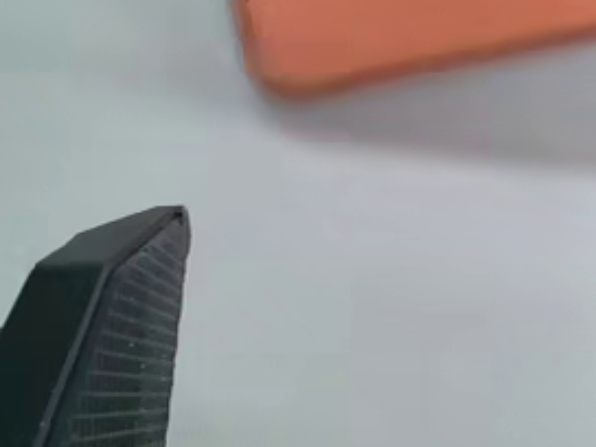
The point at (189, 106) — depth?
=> I'd estimate 18.8 cm.
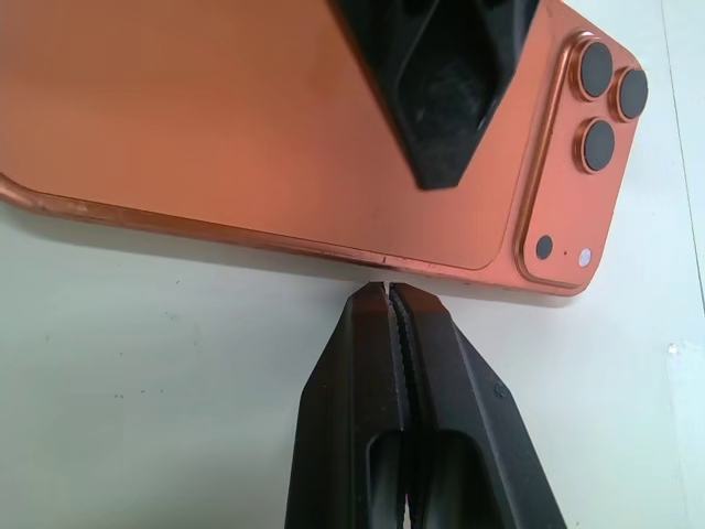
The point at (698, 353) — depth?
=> I'd estimate 20.1 cm.
